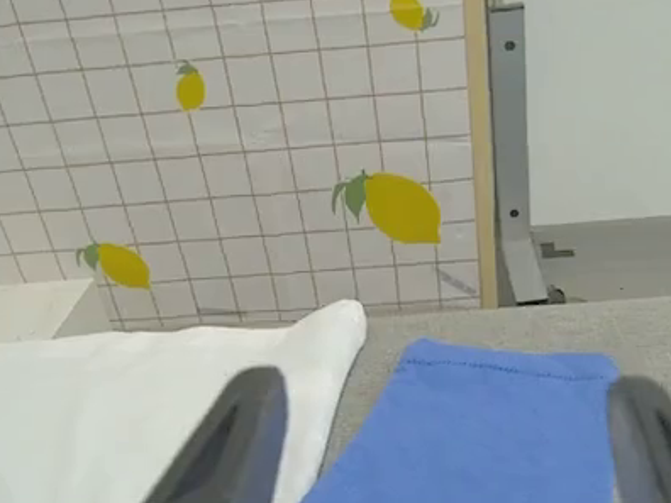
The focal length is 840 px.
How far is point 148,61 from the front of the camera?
2.911ft

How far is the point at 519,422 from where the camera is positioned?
1.115 ft

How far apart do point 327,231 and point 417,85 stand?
196mm

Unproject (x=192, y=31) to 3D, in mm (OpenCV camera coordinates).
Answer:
(-139, -218, 867)

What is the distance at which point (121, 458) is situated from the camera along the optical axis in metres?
0.360

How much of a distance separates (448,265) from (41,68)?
48.1 centimetres

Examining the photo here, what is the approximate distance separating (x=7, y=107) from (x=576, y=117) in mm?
669

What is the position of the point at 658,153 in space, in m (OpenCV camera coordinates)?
(0.426, -0.130, 1.075)

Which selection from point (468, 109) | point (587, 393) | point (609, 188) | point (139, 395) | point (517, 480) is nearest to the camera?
point (517, 480)

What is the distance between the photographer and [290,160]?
922mm

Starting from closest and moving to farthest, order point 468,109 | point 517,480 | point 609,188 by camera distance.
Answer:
point 517,480 → point 468,109 → point 609,188

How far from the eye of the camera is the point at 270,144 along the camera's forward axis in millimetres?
917

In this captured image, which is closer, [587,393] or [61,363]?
[587,393]

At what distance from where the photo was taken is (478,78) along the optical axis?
0.860m

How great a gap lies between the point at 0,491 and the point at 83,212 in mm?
659

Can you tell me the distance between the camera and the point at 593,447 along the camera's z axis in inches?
12.61

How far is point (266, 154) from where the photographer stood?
0.921 meters

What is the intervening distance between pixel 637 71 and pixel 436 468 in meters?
0.845

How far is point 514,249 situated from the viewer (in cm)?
110.4

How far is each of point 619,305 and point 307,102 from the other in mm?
520

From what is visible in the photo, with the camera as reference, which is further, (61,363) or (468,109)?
(468,109)

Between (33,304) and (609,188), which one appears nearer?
(33,304)

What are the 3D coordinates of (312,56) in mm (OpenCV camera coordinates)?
(-20, -196, 868)
